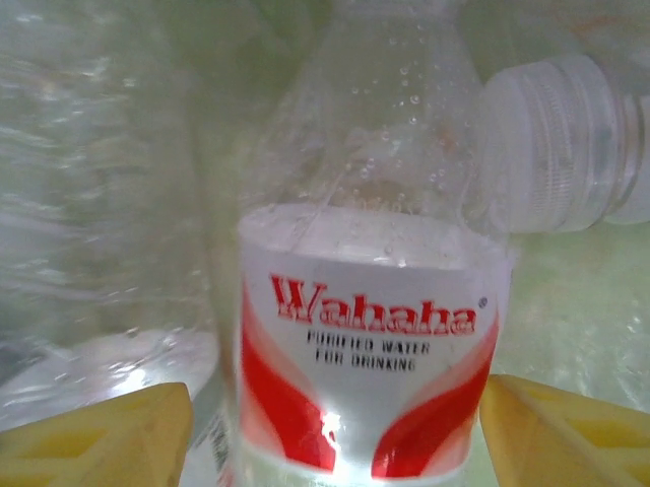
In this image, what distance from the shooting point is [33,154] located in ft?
0.437

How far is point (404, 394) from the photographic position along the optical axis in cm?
7.9

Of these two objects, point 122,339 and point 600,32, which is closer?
point 600,32

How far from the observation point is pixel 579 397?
76 millimetres

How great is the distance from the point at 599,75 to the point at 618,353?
0.092 meters

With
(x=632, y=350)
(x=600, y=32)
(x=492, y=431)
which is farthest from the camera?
(x=632, y=350)

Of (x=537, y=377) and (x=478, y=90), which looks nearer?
(x=478, y=90)

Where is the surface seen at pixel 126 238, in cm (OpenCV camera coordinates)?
(-7.1, -0.2, 13.8)

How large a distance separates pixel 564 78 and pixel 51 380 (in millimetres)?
209

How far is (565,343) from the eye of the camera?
5.36 inches

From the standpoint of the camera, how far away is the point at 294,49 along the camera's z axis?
11.9cm

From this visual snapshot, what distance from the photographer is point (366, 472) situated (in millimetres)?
81

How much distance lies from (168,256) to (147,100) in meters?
0.052

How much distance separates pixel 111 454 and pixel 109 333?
9.8 centimetres

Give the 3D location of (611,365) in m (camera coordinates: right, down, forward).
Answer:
(0.100, 0.043, 0.137)

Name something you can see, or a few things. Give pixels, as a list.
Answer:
- white-capped bottle [569, 142]

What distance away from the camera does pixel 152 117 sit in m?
0.127

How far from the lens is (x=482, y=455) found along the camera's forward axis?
149 millimetres
